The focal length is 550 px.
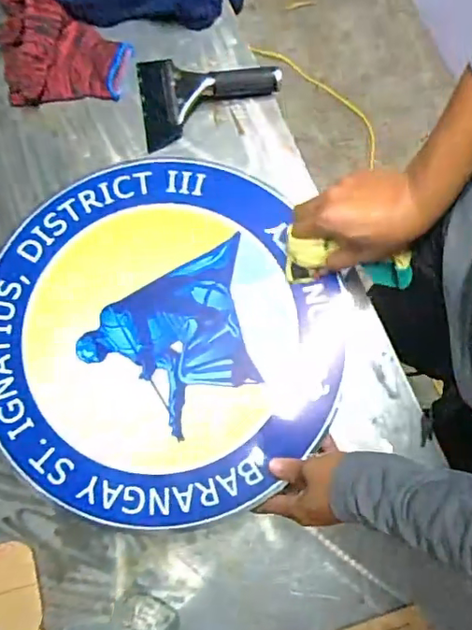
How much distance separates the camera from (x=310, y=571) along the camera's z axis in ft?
1.854

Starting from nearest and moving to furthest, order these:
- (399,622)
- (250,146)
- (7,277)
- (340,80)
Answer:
(399,622) < (7,277) < (250,146) < (340,80)

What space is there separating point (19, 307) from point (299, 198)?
35.1cm

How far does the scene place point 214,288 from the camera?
0.585 m

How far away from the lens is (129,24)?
74.0cm

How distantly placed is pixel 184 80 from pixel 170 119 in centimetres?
4.8

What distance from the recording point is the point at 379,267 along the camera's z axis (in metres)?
0.561

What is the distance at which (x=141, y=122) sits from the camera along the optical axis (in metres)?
0.708

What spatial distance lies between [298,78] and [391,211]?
125.2 centimetres

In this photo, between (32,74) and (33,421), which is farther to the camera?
(32,74)

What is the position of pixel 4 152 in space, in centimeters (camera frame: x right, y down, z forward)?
(-29.0, -20.3, 72.5)

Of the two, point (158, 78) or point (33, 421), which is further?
point (158, 78)

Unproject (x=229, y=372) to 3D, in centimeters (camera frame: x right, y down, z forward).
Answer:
(-0.6, 6.0, 56.4)

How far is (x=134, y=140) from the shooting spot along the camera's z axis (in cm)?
70.8

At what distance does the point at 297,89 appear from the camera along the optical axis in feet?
5.194

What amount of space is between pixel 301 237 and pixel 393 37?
1.376 m

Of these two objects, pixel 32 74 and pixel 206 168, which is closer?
pixel 206 168

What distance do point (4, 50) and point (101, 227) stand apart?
0.313 metres

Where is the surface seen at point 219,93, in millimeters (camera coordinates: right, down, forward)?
(-19, -275, 703)

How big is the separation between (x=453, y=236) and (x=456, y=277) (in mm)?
36

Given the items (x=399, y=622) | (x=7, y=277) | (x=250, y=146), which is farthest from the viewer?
(x=250, y=146)

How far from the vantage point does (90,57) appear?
2.368 ft

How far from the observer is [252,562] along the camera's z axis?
1.881 ft
